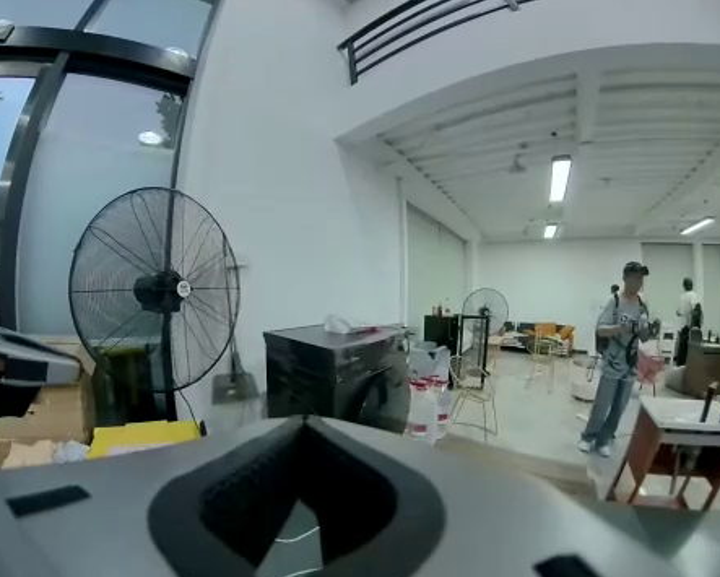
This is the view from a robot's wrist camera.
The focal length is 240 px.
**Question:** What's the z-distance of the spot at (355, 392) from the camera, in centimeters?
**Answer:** 94.2 centimeters

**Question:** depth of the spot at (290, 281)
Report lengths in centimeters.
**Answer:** 162.1 centimeters

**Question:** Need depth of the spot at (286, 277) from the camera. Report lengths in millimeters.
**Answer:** 1599 millimeters

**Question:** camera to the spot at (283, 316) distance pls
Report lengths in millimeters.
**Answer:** 1575 millimeters

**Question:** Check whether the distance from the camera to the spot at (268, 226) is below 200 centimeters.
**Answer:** yes

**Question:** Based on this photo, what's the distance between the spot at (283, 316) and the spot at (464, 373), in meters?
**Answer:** 3.302 meters

